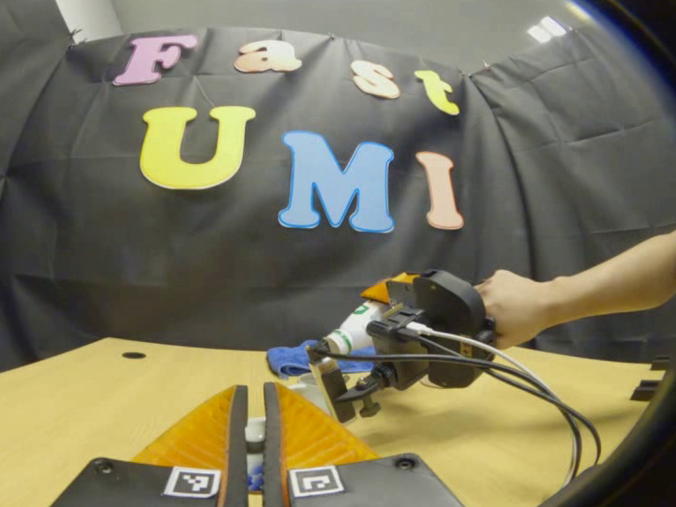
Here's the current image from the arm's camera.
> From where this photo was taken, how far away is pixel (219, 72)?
810 millimetres
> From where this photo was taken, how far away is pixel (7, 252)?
431 millimetres
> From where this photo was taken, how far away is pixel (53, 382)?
279 millimetres
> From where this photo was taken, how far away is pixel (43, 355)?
477 millimetres
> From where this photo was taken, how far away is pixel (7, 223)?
435 millimetres
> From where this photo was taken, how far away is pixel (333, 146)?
880 millimetres
